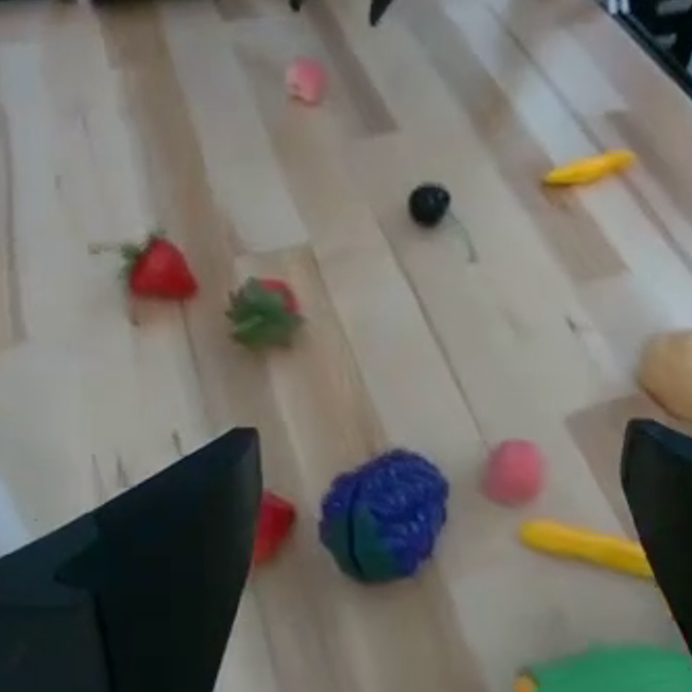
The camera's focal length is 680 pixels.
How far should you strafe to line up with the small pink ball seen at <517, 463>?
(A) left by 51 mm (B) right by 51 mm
B
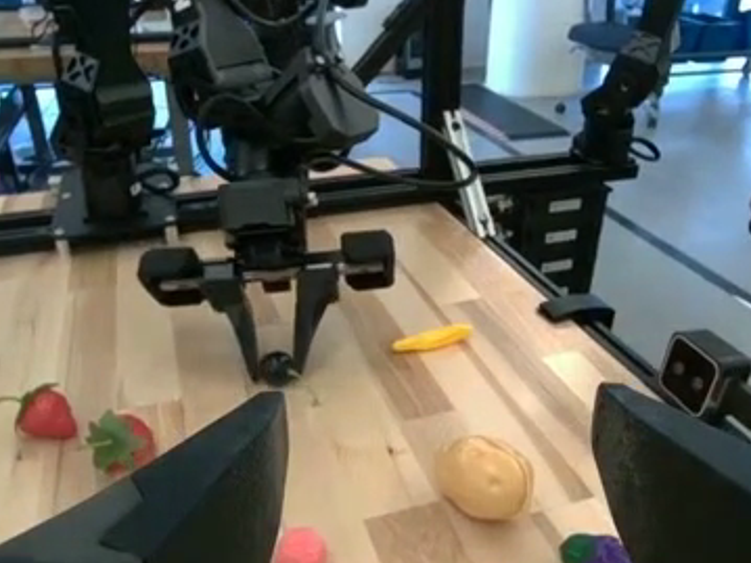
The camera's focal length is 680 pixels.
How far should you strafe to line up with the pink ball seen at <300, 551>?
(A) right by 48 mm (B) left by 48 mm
B
